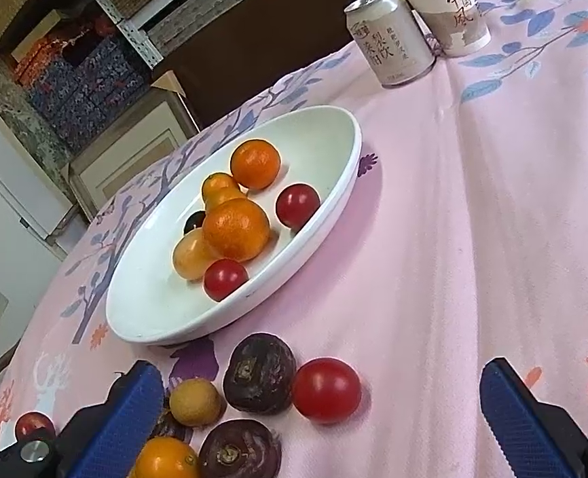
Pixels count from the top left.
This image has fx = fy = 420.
How much distance separates the camera from the point at (392, 239)? Reply in plain English.
Answer:
The z-distance from the camera to the point at (392, 239) is 238 millimeters.
I'd like to know the distance between the point at (496, 259) and the point at (497, 6). Reply in plain English.
Answer:
The straight-line distance between the point at (496, 259) and the point at (497, 6) is 370 millimeters.
Depth reading at the point at (497, 6)? Reply in plain English.
Answer:
The camera is separated from the point at (497, 6) by 382 millimeters.
Looking at this photo, is the point at (1, 269) or the point at (360, 430) farther from where the picture was taken? Reply in plain English.
Answer:
Comparing the point at (360, 430) and the point at (1, 269), the more distant object is the point at (1, 269).
how far apart the point at (323, 210) and the point at (1, 269)
Reply in plain English.
Answer:
The estimated distance from the point at (1, 269) to the point at (323, 210) is 1456 millimeters.
Does the point at (496, 259) lie beyond 400 millimeters of the camera? Write 1 for yes and 0 for no.
Answer:
0
What's the z-distance of the point at (387, 290) from the camera? Reply in plain English.
Answer:
Along the camera's viewing axis, the point at (387, 290) is 211 millimeters out.
